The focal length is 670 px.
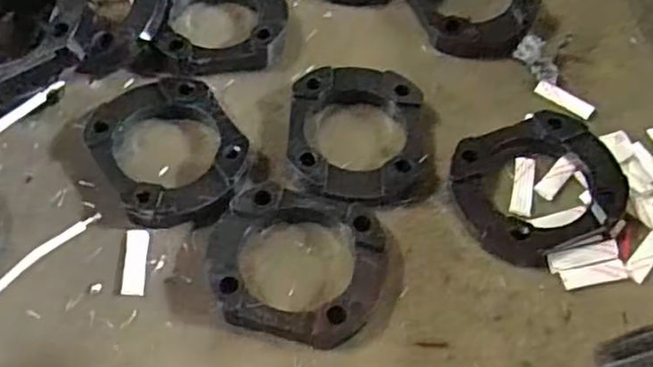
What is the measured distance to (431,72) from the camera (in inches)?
10.82

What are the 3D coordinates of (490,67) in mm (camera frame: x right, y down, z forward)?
(67, -47, 278)

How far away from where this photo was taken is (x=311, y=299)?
0.220m

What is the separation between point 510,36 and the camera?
27.7cm

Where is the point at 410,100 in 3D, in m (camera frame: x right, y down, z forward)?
(0.031, -0.031, 0.254)

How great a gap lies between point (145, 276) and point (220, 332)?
3.2cm

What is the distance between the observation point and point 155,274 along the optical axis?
0.221 metres

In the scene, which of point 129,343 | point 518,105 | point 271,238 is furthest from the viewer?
point 518,105

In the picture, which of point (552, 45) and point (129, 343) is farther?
point (552, 45)

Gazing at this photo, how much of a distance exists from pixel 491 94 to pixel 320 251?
9.9cm

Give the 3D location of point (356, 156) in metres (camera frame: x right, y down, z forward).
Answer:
(0.011, -0.010, 0.253)

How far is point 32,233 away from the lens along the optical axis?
0.745 feet

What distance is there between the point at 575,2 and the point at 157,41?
0.183 meters

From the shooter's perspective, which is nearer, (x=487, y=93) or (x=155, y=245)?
(x=155, y=245)

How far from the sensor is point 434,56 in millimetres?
279

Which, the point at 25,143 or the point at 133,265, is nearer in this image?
the point at 133,265

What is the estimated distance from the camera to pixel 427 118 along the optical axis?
0.860ft

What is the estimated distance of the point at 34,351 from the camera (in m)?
0.205

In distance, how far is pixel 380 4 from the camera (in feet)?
0.975

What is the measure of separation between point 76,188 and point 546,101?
18.2 centimetres

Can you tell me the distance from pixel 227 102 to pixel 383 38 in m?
0.071

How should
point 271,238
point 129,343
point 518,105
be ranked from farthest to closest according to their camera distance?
1. point 518,105
2. point 271,238
3. point 129,343

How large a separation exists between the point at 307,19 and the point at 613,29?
0.130 m
